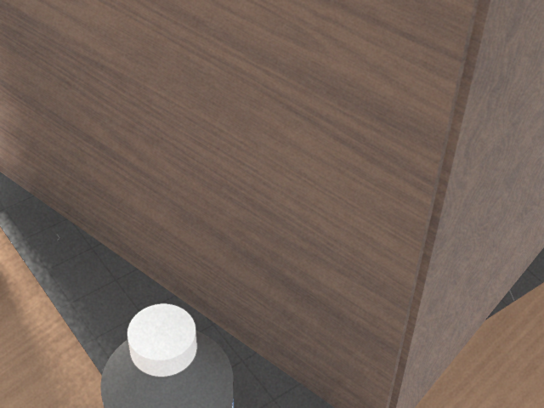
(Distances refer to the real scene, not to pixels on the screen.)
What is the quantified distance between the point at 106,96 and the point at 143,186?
6.0 centimetres

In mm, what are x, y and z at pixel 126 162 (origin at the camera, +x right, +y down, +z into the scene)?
(-83, -23, 533)

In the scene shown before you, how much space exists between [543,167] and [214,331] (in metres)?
0.22

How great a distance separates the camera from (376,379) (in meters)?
0.49

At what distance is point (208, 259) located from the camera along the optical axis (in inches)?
21.09

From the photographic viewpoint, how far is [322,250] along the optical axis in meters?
0.45

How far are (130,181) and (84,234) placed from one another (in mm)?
99

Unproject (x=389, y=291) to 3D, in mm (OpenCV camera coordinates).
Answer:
(55, 41, 438)

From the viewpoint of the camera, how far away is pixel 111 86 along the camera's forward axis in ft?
1.62

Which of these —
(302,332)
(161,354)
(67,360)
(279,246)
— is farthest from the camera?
(67,360)

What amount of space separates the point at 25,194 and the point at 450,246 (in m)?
0.34

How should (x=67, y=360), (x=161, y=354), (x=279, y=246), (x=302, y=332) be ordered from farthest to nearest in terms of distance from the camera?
(x=67, y=360)
(x=302, y=332)
(x=279, y=246)
(x=161, y=354)

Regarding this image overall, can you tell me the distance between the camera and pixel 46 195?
2.078 ft

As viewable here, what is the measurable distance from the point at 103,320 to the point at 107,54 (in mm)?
180

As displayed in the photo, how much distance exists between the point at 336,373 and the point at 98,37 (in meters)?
0.22

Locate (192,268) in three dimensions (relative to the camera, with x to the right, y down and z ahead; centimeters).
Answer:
(-4.7, 3.8, 55.5)

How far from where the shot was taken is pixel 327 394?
53.7 cm

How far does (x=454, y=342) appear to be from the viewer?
1.780 ft

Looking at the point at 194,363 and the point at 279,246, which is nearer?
the point at 194,363

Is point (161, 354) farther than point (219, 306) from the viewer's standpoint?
No

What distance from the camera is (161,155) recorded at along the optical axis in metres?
0.50

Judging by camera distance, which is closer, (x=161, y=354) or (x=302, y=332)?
(x=161, y=354)

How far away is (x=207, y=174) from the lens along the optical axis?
1.583ft
